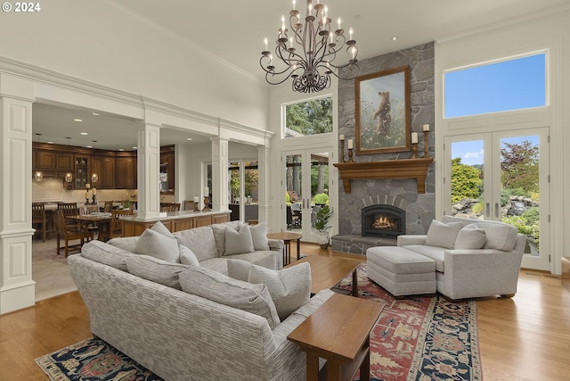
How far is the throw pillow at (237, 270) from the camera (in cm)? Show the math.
Opposite edges: (227, 262), (250, 267)
Physical span: about 15.6 cm
Apparent span = sqrt((250 - 227)^2 + (267 - 262)^2) = 24 px
Focal length: about 280 px
Depth = focal length * physical span / apparent span = 280 * 15.6 / 24 = 182.0 cm
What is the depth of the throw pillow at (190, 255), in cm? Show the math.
Opposite edges: (183, 245), (183, 264)
Physical span: about 18.0 cm
Apparent span = 264 - 245 = 19 px
Depth = focal length * physical span / apparent span = 280 * 18.0 / 19 = 265.3 cm
